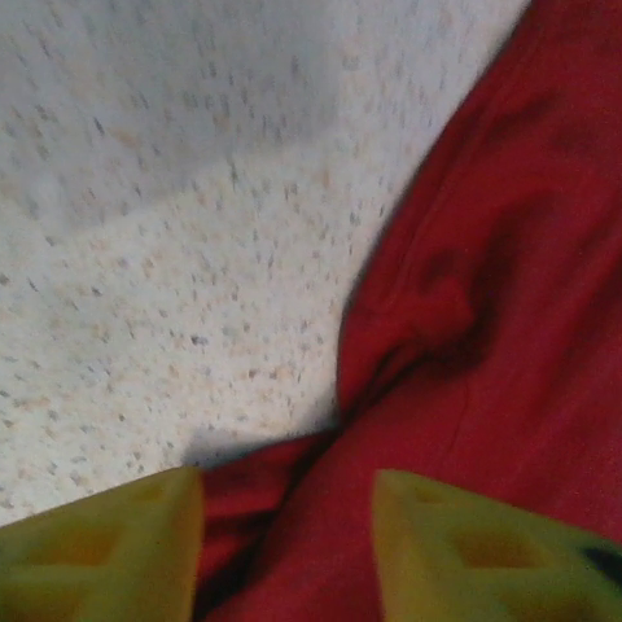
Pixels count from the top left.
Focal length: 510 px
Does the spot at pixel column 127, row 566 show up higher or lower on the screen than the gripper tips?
lower
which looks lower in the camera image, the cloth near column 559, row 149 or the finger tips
the finger tips
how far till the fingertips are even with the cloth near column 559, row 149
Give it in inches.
7.4 in
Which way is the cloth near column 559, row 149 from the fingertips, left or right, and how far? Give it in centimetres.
right 13.3 cm
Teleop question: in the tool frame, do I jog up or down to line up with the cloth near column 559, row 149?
up
